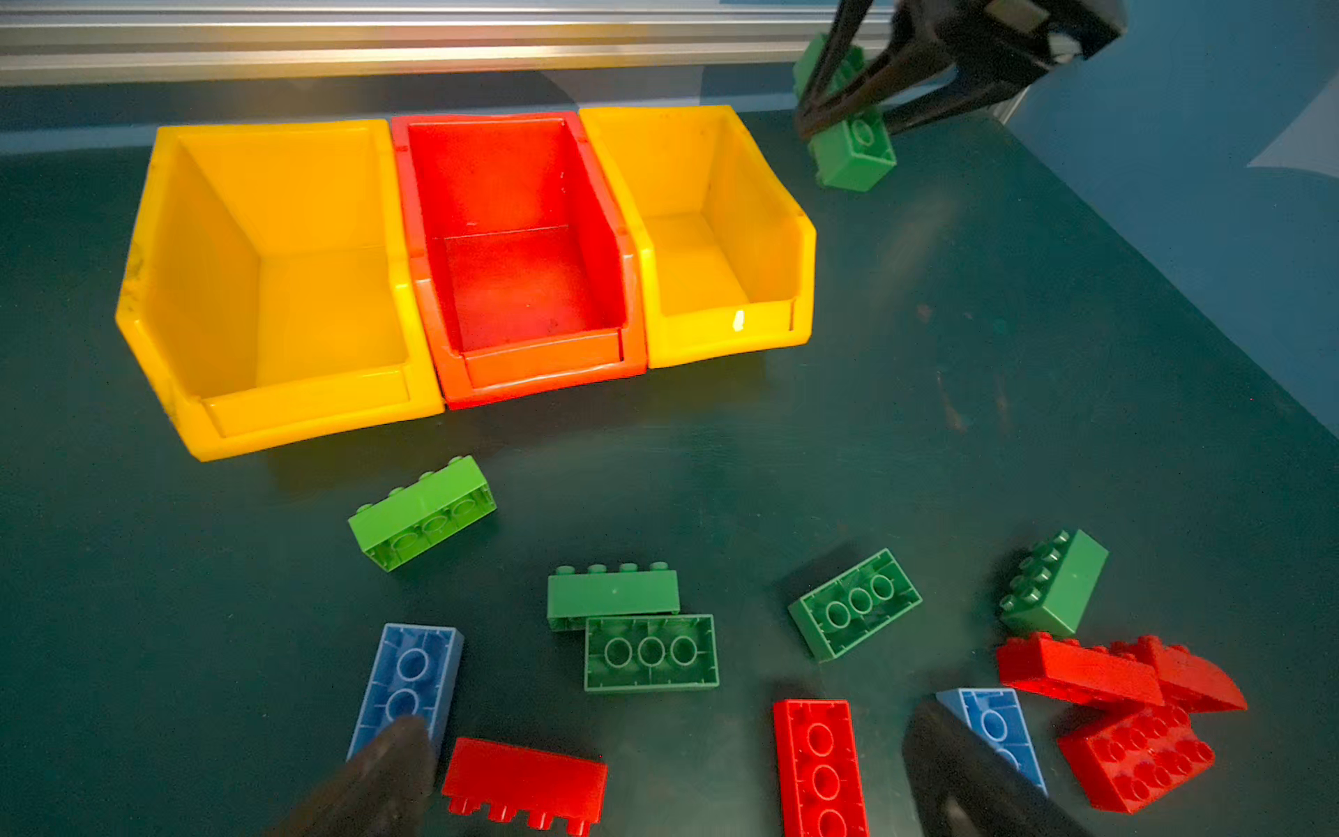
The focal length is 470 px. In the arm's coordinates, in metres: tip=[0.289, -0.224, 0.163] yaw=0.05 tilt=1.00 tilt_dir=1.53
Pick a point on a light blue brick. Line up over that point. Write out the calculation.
Light blue brick: at (411, 684)
Spot straight below the gripper: (614, 722)
Error right in the image ≈ -0.091 m
Error up in the image ≈ 0.015 m
Image right, in the arm's axes = (cos(yaw), sin(yaw)) = (cos(0.05), sin(0.05)) = (0.999, 0.050)
Image up, in the arm's axes = (-sin(yaw), cos(yaw)) = (-0.050, 0.999)
Move = error right × image right + error up × image up = -0.091 × (0.999, 0.050) + 0.015 × (-0.050, 0.999) = (-0.092, 0.010) m
Target = tip + move = (0.289, -0.224) + (-0.092, 0.010) = (0.197, -0.214) m
Length of the move = √((-0.092)² + 0.010²) = 0.093 m
Lined up already (within 0.02 m)? 0.093 ≥ 0.02, so no
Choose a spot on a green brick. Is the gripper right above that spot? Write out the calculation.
Green brick: at (839, 614)
Spot straight below the gripper: (614, 722)
Error right in the image ≈ 0.117 m
Error up in the image ≈ 0.046 m
Image right, in the arm's axes = (cos(yaw), sin(yaw)) = (cos(0.05), sin(0.05)) = (0.999, 0.050)
Image up, in the arm's axes = (-sin(yaw), cos(yaw)) = (-0.050, 0.999)
Move = error right × image right + error up × image up = 0.117 × (0.999, 0.050) + 0.046 × (-0.050, 0.999) = (0.115, 0.052) m
Target = tip + move = (0.289, -0.224) + (0.115, 0.052) = (0.404, -0.172) m
Length of the move = √(0.115² + 0.052²) = 0.126 m
Lined up (within 0.02 m)? 0.126 ≥ 0.02, so no
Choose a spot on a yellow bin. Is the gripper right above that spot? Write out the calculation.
Yellow bin: at (267, 312)
Spot straight below the gripper: (614, 722)
Error right in the image ≈ -0.234 m
Error up in the image ≈ 0.217 m
Image right, in the arm's axes = (cos(yaw), sin(yaw)) = (cos(0.05), sin(0.05)) = (0.999, 0.050)
Image up, in the arm's axes = (-sin(yaw), cos(yaw)) = (-0.050, 0.999)
Move = error right × image right + error up × image up = -0.234 × (0.999, 0.050) + 0.217 × (-0.050, 0.999) = (-0.245, 0.205) m
Target = tip + move = (0.289, -0.224) + (-0.245, 0.205) = (0.044, -0.019) m
Length of the move = √((-0.245)² + 0.205²) = 0.319 m
Lined up (within 0.02 m)? 0.319 ≥ 0.02, so no
